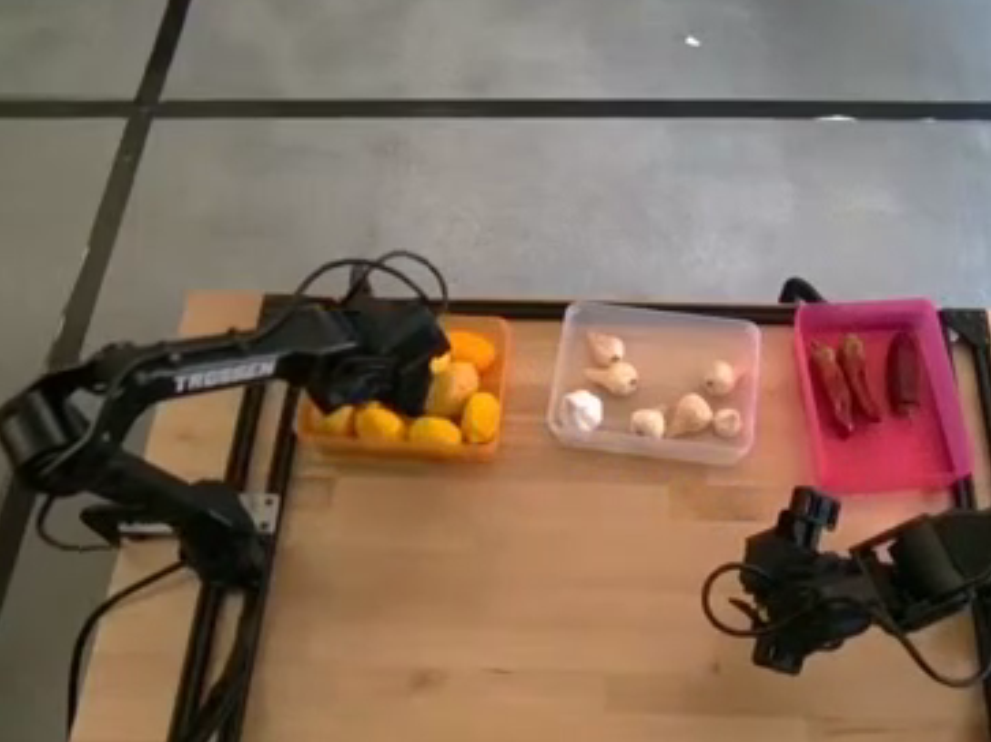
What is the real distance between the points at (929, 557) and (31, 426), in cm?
72.0
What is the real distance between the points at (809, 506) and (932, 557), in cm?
16.5
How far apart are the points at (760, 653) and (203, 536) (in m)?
0.580
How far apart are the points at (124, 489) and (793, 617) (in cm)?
60.2
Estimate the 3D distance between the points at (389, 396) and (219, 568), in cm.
26.7
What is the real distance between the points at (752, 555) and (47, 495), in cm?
59.7
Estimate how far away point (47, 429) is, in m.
0.684
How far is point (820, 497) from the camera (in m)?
0.852
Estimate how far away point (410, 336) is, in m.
0.885
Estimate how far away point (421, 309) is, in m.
0.880
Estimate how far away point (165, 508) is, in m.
0.842
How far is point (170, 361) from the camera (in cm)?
72.0
